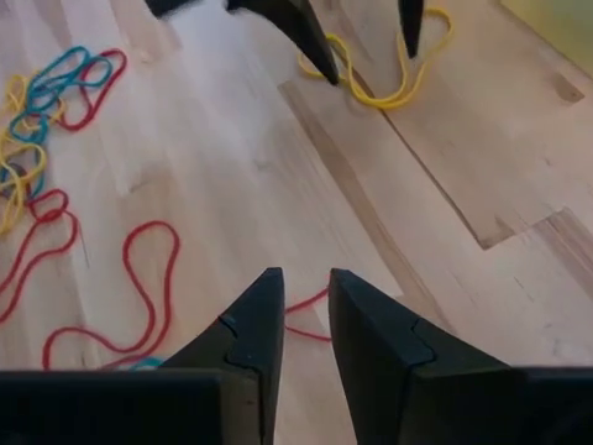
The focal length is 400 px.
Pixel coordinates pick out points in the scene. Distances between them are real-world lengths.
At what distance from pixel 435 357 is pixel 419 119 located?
19.3 cm

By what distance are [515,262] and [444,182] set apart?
52 millimetres

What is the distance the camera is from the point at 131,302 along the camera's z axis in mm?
241

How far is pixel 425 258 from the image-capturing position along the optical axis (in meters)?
0.207

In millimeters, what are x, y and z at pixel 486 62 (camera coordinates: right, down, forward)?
(108, -91, 234)

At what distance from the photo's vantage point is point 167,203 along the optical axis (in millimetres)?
258

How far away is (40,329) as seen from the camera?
25.1 centimetres

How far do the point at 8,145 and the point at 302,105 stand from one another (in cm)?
24.8

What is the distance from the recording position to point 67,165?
11.51 inches

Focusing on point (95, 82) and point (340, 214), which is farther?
point (95, 82)

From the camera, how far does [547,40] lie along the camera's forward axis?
22.5 cm

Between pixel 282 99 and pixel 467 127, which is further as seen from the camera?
pixel 282 99

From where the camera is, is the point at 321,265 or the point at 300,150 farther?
the point at 300,150

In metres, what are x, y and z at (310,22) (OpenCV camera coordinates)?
(0.007, -0.103, 0.208)

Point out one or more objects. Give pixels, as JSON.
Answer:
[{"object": "yellow band", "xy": [382, 104]}]

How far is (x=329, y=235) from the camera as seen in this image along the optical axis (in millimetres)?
223

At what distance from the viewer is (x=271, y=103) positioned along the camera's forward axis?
0.263 m

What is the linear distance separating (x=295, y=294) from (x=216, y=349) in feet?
0.509
